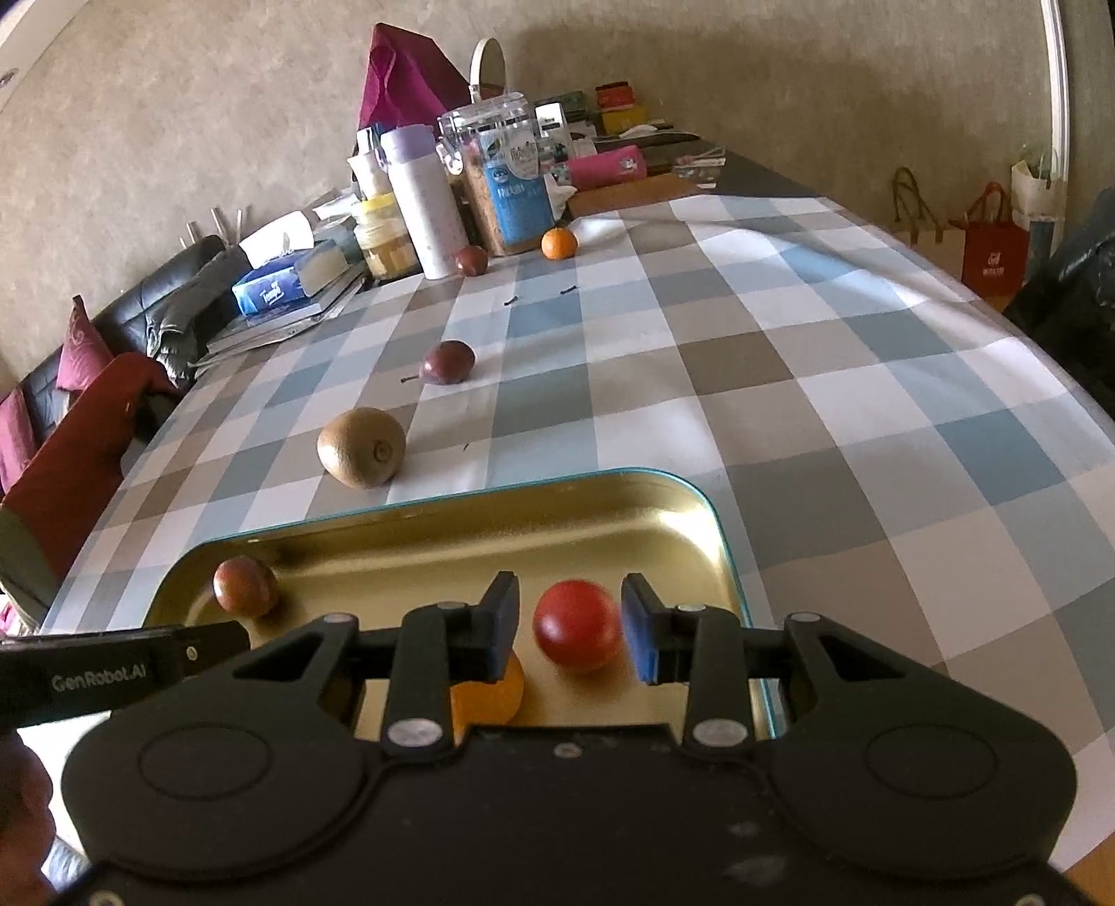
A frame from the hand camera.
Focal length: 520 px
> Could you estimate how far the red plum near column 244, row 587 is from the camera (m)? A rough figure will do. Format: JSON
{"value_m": 0.23}
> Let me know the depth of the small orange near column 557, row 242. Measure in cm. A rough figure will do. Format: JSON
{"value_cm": 53}
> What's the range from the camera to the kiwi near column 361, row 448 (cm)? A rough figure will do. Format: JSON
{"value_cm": 29}
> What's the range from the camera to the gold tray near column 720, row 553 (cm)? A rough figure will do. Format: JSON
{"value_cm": 20}
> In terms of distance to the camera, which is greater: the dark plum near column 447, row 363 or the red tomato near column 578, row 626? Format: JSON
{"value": "dark plum"}
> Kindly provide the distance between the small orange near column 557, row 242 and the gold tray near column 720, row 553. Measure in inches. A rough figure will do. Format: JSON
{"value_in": 17}
